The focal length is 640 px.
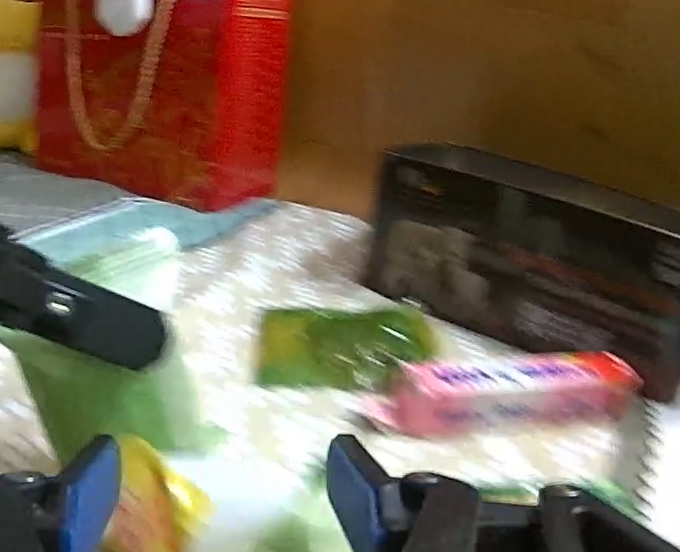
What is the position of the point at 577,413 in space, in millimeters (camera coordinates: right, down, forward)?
(103, 57, 255)

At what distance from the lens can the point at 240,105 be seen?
43.9 cm

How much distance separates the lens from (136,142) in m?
0.453

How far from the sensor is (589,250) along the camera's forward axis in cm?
28.8

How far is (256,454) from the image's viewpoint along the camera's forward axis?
216 millimetres

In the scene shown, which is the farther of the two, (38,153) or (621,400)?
(38,153)

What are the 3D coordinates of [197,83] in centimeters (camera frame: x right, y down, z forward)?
(-9.6, -13.5, 42.2)

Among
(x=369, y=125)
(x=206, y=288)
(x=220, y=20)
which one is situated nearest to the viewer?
(x=206, y=288)

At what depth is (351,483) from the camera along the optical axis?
106 millimetres

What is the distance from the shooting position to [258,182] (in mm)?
485

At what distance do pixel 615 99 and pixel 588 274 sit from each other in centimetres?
16.5

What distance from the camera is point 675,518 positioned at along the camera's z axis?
0.201 m

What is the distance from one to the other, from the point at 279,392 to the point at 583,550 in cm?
18.9

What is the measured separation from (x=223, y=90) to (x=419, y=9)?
0.152 m

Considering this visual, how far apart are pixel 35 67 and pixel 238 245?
27.5 centimetres

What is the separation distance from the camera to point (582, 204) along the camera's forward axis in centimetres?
29.1

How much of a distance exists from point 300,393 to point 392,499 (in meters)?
0.160

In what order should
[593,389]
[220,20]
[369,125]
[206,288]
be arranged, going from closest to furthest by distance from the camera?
[593,389]
[206,288]
[220,20]
[369,125]

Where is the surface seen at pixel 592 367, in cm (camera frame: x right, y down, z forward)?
(11.0, 3.8, 25.8)

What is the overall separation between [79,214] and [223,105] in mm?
124

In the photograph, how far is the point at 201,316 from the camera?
300 mm

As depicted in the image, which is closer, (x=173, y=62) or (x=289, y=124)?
(x=173, y=62)

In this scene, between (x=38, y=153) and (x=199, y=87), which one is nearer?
(x=199, y=87)
